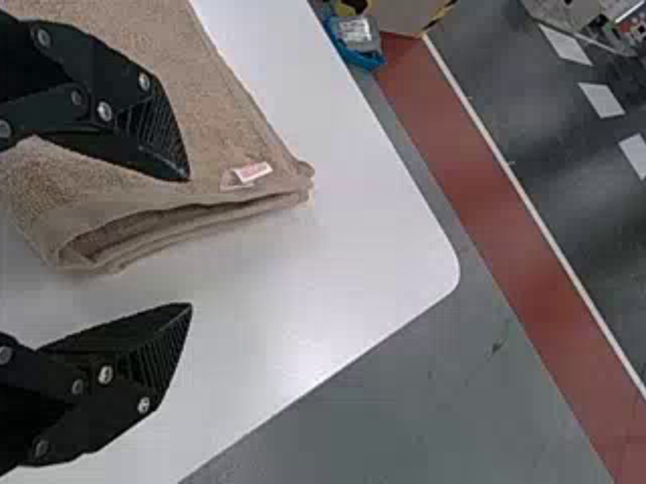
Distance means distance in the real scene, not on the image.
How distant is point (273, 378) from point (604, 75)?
887.7 centimetres

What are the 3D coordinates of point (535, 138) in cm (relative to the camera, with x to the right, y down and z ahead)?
(170.3, -83.2, 340.5)

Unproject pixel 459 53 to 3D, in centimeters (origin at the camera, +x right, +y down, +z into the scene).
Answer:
(101.3, -140.3, 318.9)

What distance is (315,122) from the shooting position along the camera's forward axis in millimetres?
387

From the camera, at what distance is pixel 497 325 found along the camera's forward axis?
1.872m

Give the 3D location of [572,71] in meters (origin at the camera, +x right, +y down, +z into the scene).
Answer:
(3.325, -2.277, 5.631)

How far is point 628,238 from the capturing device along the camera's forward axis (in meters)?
3.770

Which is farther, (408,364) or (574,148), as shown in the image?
(574,148)

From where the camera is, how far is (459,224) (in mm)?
2055

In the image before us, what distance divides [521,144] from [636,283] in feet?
4.928

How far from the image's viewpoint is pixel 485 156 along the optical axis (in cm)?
262.3

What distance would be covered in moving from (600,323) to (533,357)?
0.961 metres

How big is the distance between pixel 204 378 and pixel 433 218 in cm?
27.1

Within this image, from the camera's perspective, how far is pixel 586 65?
21.321ft

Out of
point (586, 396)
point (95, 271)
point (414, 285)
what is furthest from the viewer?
point (586, 396)

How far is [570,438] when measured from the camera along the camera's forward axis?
1.831 meters

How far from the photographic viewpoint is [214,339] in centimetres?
24.7

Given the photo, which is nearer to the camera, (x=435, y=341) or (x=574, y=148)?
(x=435, y=341)

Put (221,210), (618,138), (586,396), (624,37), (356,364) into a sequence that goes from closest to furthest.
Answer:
(221,210)
(356,364)
(586,396)
(618,138)
(624,37)

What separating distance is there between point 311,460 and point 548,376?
1.345 metres

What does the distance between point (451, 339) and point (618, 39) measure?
39.097 feet

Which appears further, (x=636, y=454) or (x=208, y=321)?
(x=636, y=454)

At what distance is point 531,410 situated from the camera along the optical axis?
1753mm
